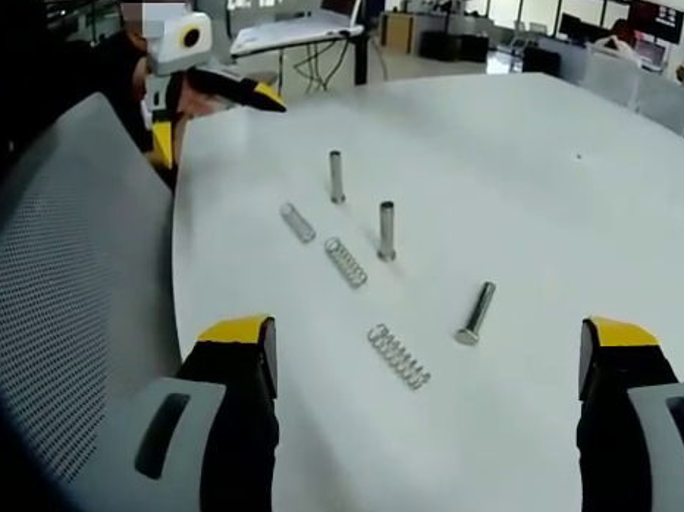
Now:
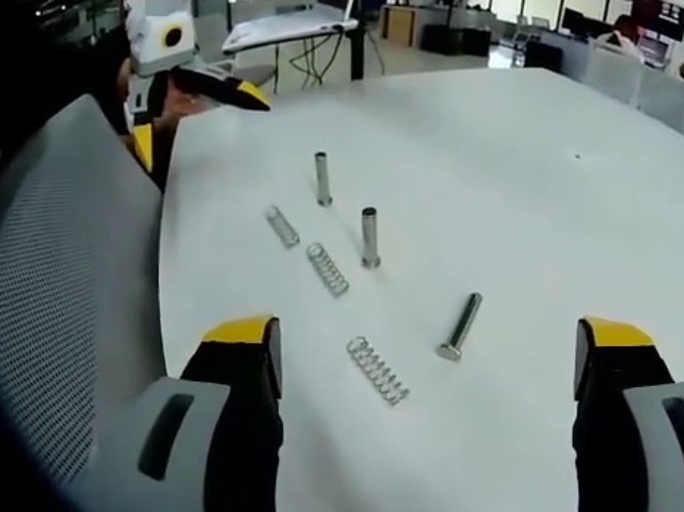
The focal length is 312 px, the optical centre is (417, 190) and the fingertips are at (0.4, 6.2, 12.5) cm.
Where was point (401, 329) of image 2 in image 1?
[419, 317]
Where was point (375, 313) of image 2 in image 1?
[393, 303]
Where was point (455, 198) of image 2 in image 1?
[463, 196]
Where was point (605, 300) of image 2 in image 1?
[609, 291]
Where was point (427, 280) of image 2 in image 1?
[442, 272]
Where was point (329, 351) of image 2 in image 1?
[349, 339]
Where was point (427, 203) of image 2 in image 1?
[437, 200]
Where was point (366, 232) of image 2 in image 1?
[383, 225]
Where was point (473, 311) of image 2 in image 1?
[488, 299]
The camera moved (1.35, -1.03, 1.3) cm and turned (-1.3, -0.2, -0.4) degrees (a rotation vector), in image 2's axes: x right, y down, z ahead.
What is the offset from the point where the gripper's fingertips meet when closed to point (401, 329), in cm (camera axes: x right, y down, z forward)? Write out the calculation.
Match in image 1: (419, 317)
Lens distortion: too large to triangulate
Depth by eye ≈ 21.4 cm
Right of the camera ≈ -1.2 cm
Down from the camera ≈ 10.3 cm
Offset = (right, down, depth) - fingertips = (-1.2, 10.3, 21.4) - (0.4, 6.2, 12.5) = (-1.6, 4.1, 8.9) cm
Would closing now pinch that exact spot? no
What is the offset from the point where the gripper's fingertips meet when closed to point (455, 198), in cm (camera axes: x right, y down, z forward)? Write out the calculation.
Match in image 1: (463, 196)
Lens distortion: small
Without the rotation = (463, 196) rotated by (1.3, 0.2, 0.4) degrees = (464, 189)
Disparity in x = 464 - 455 = 9 px, too small to triangulate
Depth by eye ≈ 35.4 cm
Right of the camera = (x - centre x) * depth / focal length = (455 - 417) * 35.4 / 312 = 4.3 cm
Down from the camera = (y - centre y) * depth / focal length = (198 - 190) * 35.4 / 312 = 0.9 cm
Offset = (right, down, depth) - fingertips = (4.3, 0.9, 35.4) - (0.4, 6.2, 12.5) = (3.9, -5.3, 22.9) cm
Would closing now pinch that exact spot? no
